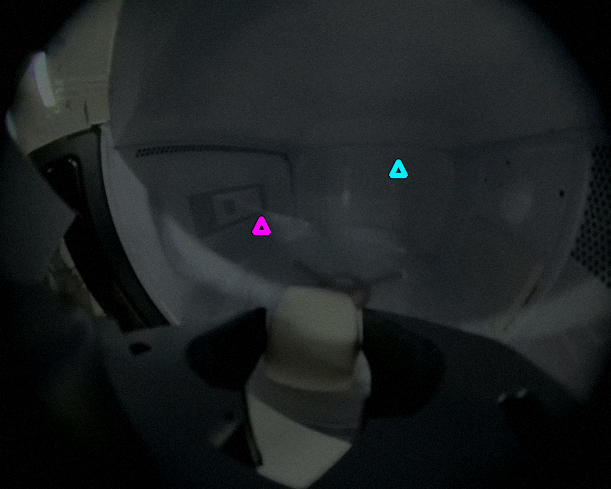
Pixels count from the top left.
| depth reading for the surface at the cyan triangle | 197 millimetres |
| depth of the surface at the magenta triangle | 238 millimetres |
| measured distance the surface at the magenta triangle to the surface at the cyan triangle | 249 millimetres |
